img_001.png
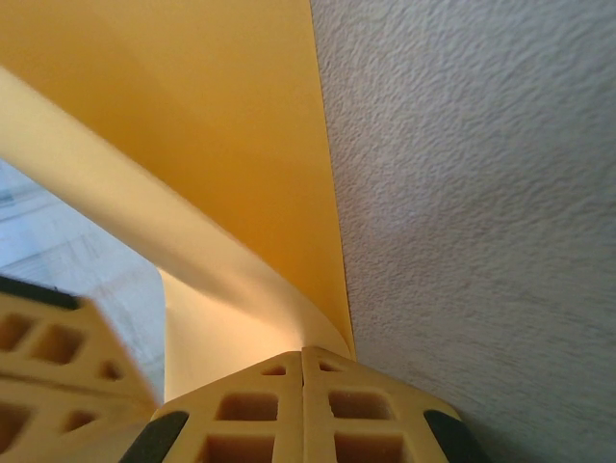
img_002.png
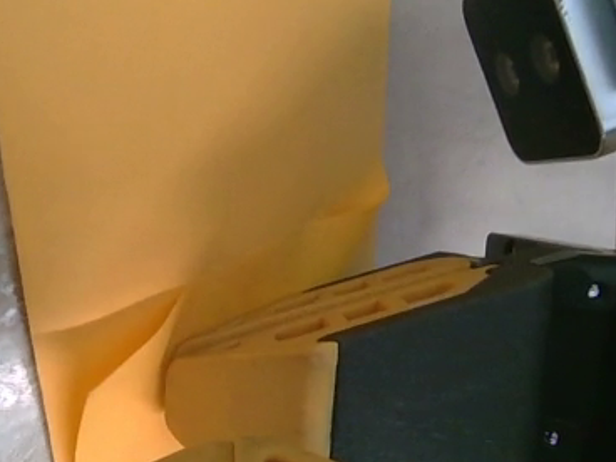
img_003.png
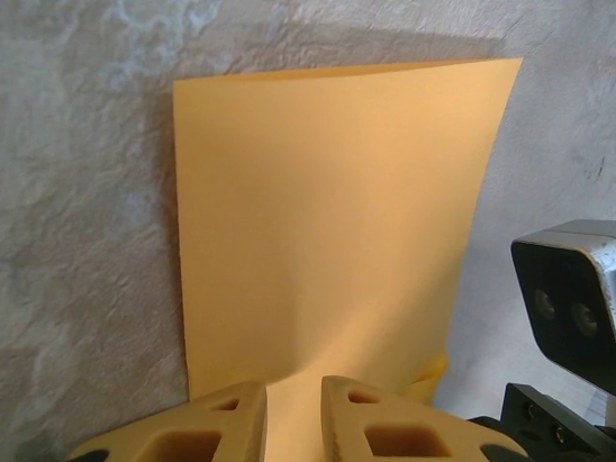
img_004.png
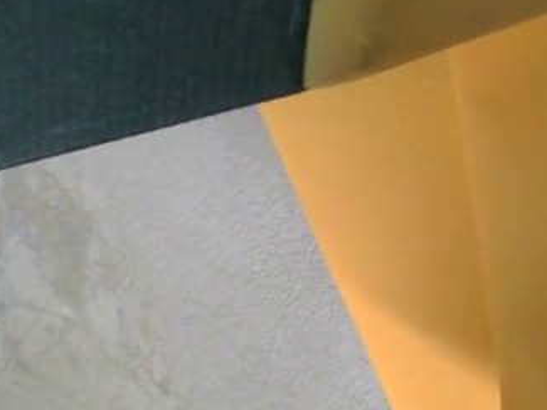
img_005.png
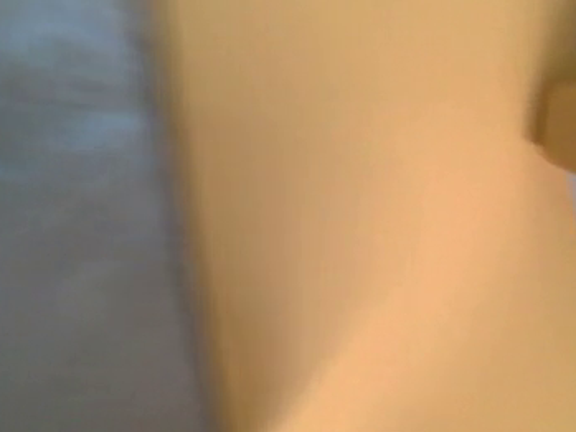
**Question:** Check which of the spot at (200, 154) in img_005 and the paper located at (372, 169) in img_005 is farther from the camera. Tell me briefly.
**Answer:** Farther: the paper located at (372, 169) in img_005

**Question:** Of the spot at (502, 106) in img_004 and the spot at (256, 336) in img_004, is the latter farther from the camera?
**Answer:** Yes

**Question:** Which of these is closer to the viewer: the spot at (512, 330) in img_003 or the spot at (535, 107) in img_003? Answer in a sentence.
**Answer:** Pretty sure it's the spot at (535, 107) in img_003.

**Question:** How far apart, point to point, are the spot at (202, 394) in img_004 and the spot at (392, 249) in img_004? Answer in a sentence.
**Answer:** They're about 77 millimetres apart.

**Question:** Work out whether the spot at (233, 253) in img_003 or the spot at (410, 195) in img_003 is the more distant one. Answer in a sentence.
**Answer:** The spot at (410, 195) in img_003 is the more distant one.

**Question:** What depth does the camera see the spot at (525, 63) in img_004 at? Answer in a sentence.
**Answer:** It's about 97 millimetres away.

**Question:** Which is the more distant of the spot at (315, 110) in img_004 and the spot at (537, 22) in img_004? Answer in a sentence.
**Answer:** The spot at (315, 110) in img_004 is further.

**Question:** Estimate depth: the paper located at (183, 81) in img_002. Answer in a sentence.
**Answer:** I'd say 114 millimetres.

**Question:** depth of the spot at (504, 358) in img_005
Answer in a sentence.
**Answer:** It's 152 millimetres away.

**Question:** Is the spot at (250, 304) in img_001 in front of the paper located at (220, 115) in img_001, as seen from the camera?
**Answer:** No

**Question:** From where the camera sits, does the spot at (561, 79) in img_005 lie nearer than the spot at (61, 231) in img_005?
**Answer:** No

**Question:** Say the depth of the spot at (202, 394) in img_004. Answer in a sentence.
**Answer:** I'd say 170 millimetres.

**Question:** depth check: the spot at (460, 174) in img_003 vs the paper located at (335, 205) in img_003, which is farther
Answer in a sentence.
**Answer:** The spot at (460, 174) in img_003 sits farther back.

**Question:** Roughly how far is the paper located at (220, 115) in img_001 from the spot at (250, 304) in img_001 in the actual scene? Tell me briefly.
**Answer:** Roughly 48 millimetres.

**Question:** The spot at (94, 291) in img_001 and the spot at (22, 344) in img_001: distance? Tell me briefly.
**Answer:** Roughly 263 millimetres in a straight line.

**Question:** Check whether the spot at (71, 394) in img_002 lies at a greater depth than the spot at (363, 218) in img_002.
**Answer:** No

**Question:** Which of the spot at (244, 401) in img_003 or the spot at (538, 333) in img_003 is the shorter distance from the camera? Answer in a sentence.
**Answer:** Pretty sure it's the spot at (244, 401) in img_003.

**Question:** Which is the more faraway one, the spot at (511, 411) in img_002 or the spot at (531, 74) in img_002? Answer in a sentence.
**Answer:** The more distant is the spot at (531, 74) in img_002.

